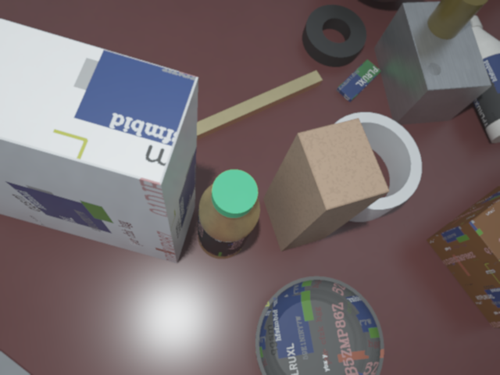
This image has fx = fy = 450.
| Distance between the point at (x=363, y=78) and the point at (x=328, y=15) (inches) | 3.2 |
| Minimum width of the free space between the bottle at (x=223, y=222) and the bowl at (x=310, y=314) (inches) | 1.9 |
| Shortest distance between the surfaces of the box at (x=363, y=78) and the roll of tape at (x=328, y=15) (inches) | 0.4 |
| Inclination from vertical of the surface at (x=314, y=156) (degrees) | 90 |
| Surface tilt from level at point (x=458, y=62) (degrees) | 0 |
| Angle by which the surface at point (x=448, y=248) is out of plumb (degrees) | 0 |
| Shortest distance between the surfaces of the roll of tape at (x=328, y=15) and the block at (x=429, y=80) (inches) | 0.6 |
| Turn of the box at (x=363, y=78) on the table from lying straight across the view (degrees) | 47 |
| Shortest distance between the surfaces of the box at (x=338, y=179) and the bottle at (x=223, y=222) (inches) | 1.1 |
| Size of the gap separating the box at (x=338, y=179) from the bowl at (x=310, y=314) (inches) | 1.2 |
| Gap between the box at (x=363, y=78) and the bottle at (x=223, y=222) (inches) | 7.1 |
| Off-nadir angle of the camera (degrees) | 19 |
